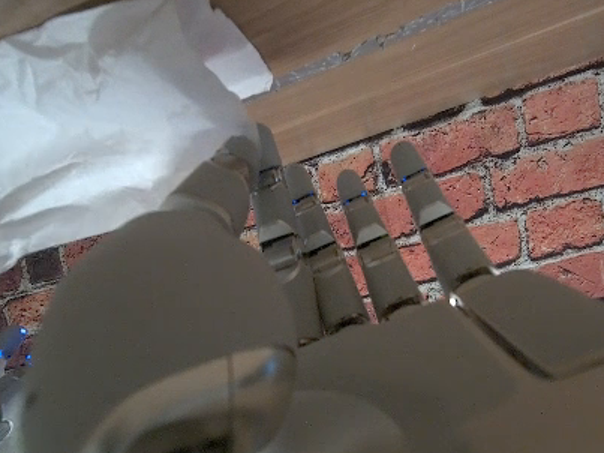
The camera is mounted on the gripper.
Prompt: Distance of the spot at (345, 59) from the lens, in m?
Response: Looks like 0.233 m.

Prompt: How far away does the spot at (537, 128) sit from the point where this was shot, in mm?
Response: Close to 438 mm.

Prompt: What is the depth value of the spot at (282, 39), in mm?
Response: The spot at (282, 39) sits about 189 mm away.

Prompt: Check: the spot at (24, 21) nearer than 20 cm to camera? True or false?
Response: True.

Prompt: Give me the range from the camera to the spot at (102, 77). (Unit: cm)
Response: The spot at (102, 77) sits about 14.3 cm away.

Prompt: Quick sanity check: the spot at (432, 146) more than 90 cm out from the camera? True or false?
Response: False.

